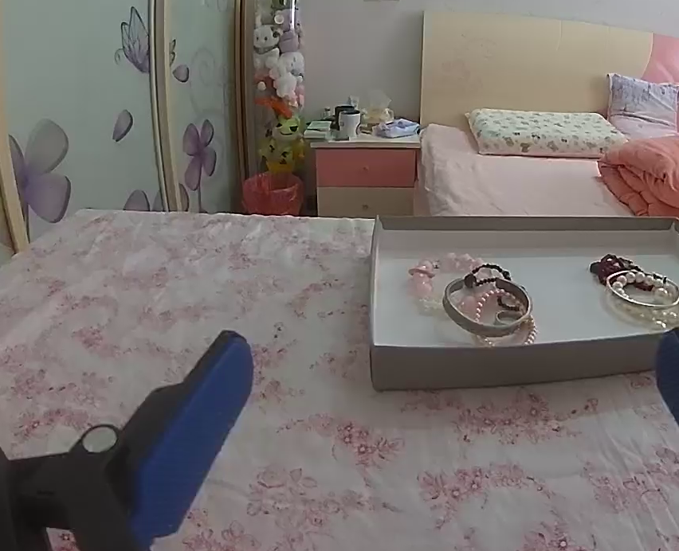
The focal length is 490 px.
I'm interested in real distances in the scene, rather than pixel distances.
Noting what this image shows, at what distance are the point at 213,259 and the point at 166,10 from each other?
1294mm

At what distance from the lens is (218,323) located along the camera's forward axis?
378 millimetres

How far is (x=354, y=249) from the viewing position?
49.1 centimetres

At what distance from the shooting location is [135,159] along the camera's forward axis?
1429mm

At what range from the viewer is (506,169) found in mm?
1662

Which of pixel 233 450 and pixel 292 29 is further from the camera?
pixel 292 29

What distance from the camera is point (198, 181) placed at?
1.90m

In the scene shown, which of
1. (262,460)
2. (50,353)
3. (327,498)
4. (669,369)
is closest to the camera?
(669,369)

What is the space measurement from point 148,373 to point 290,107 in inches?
79.07

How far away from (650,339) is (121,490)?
31.0cm

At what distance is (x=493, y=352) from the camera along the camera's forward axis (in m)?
0.28

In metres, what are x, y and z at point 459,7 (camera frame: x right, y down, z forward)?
(0.528, -1.268, 2.023)

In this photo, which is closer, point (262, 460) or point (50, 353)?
point (262, 460)

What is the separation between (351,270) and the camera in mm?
449

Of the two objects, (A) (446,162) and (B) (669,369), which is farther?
(A) (446,162)

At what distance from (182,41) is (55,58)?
0.73m

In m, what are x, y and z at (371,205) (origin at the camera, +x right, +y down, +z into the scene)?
(0.141, -0.310, 2.146)

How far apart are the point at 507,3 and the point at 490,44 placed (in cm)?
24.5

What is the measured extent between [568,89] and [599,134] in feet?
1.39

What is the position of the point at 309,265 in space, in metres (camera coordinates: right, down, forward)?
(-0.028, -0.009, 0.462)

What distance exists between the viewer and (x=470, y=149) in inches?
74.73

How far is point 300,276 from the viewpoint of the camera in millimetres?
442

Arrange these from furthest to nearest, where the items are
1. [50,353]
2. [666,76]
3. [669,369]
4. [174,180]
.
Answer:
1. [666,76]
2. [174,180]
3. [50,353]
4. [669,369]
